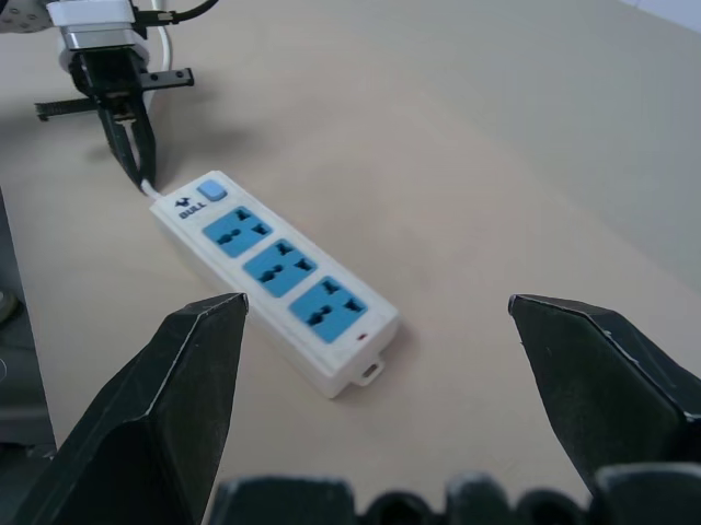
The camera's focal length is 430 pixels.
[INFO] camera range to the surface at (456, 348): 27.0 centimetres.
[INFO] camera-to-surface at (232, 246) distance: 27.4 centimetres.
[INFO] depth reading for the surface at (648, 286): 30.5 centimetres.
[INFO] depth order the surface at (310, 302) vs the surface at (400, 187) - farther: The surface at (400, 187).
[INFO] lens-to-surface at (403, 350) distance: 26.8 centimetres.
